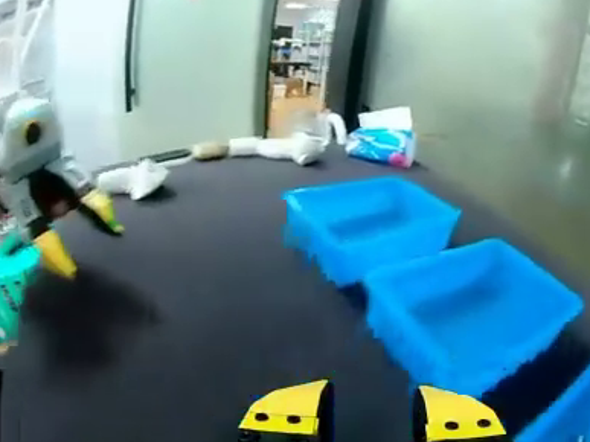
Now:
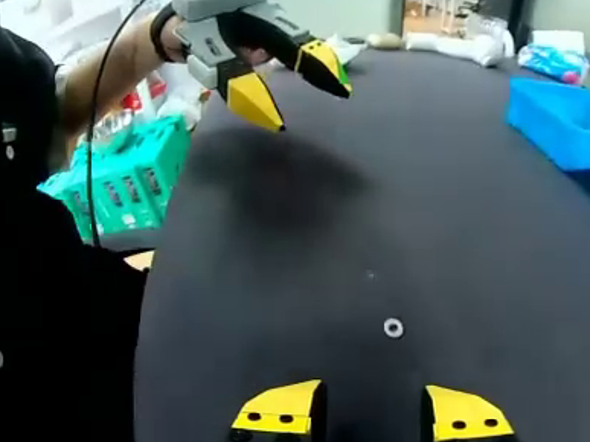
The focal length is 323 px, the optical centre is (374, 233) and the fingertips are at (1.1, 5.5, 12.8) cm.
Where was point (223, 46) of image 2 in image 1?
[32, 206]
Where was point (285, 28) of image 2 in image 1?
[73, 180]
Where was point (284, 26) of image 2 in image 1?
[72, 179]
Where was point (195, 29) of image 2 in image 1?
[14, 191]
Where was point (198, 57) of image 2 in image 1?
[16, 219]
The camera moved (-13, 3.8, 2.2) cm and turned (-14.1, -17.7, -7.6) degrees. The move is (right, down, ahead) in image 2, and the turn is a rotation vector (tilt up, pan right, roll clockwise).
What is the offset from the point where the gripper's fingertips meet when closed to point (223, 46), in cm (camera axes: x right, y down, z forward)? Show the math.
Match in image 1: (32, 206)
Lens distortion: too large to triangulate
Depth ≈ 18.6 cm
Right of the camera ≈ -10.9 cm
Down from the camera ≈ -13.5 cm
Offset = (right, down, depth) - fingertips = (-10.9, -13.5, 18.6) - (1.1, 5.5, 12.8) = (-12.0, -19.0, 5.8) cm
Between the fingers? no
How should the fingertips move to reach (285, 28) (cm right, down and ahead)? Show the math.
Match in image 1: (73, 180)
Lens distortion: too large to triangulate
Depth ≈ 21.7 cm
Right of the camera ≈ -7.2 cm
Down from the camera ≈ -16.7 cm
Offset = (right, down, depth) - fingertips = (-7.2, -16.7, 21.7) - (1.1, 5.5, 12.8) = (-8.3, -22.2, 8.9) cm
Between the fingers? no
